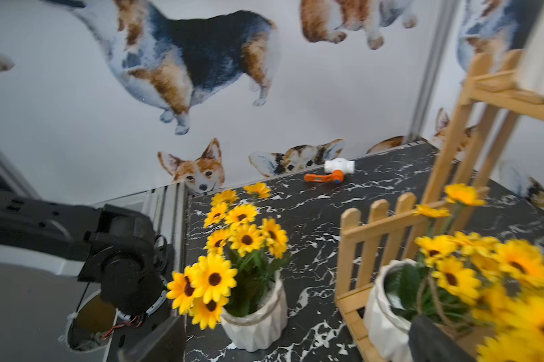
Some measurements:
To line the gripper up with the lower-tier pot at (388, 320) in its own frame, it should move 9.2 cm right and 12.4 cm down.
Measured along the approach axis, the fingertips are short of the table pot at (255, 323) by 11.2 cm.
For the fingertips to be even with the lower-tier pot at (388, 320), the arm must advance 9.7 cm.
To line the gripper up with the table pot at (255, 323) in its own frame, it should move 5.0 cm left and 15.0 cm down.
